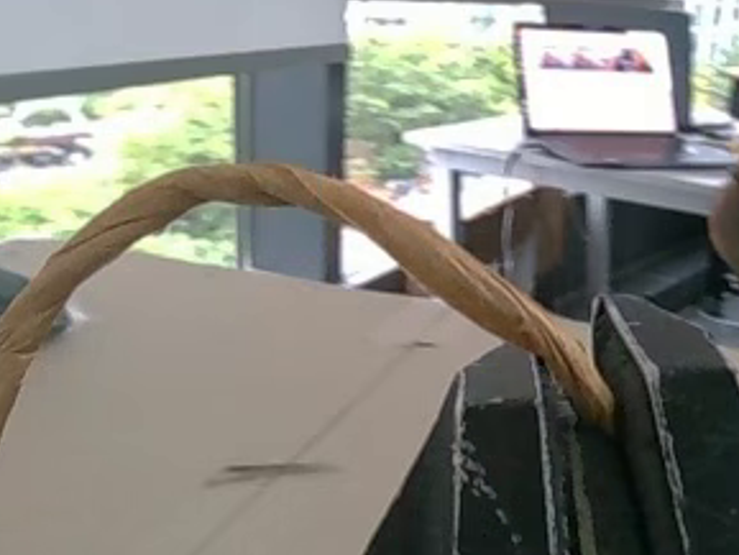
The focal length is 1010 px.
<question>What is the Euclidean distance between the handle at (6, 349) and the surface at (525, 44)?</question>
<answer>roughly 61.6in</answer>
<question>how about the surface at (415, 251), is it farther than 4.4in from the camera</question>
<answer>No.</answer>
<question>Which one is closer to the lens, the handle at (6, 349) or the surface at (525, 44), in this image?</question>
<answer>The nearer one is the handle at (6, 349).</answer>
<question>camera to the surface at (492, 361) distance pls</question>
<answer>Close to 3.2in.</answer>
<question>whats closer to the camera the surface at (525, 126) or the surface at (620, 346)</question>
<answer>It looks like the surface at (620, 346) is nearer.</answer>
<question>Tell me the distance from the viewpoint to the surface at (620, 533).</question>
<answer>Roughly 2.6in from the viewpoint.</answer>
